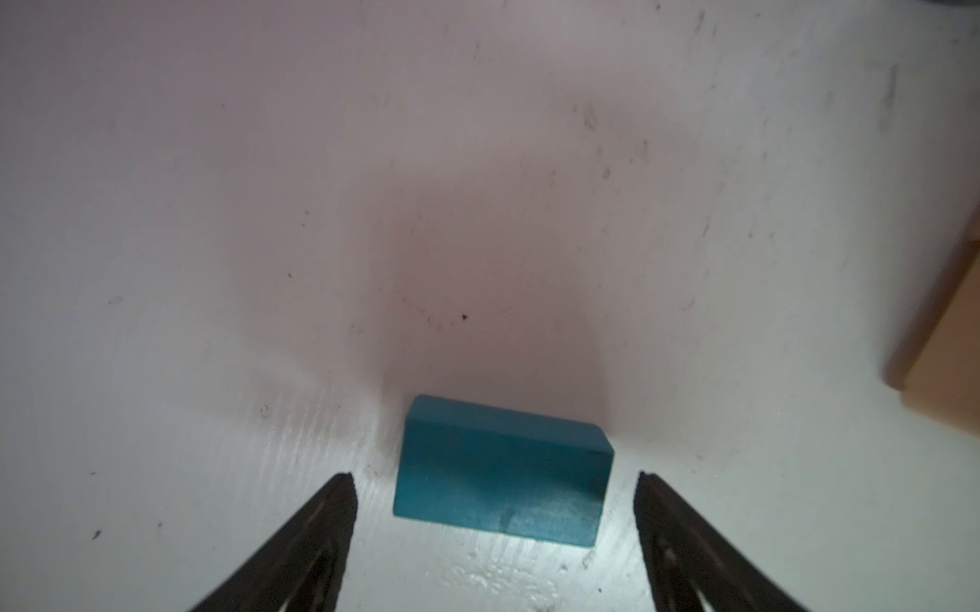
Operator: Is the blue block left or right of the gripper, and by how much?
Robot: 0.1 centimeters right.
